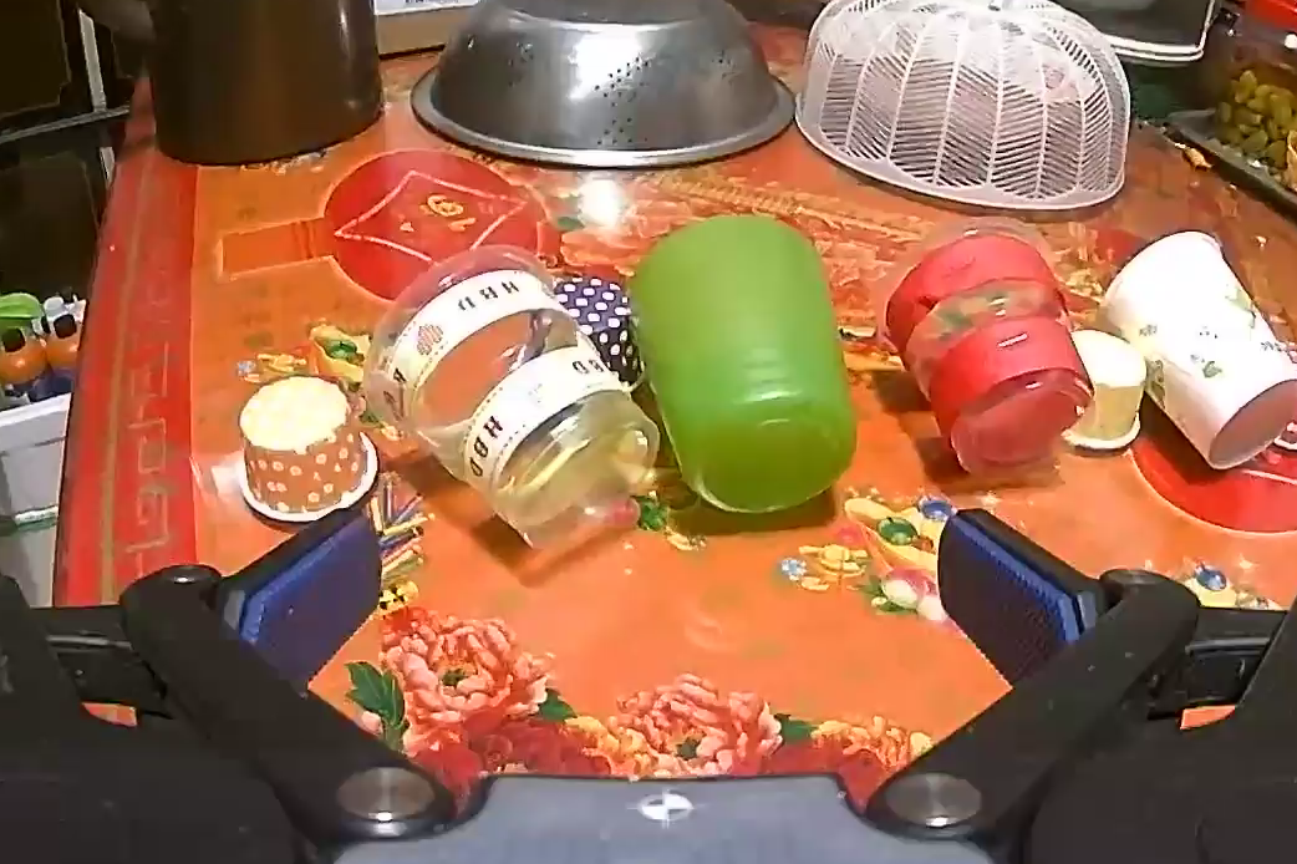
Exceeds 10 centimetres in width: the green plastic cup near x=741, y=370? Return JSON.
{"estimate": false}
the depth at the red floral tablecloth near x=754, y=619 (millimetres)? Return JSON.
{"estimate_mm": 257}
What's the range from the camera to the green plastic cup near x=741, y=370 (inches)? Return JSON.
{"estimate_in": 10.5}
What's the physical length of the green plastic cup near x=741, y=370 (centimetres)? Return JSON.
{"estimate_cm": 9.7}
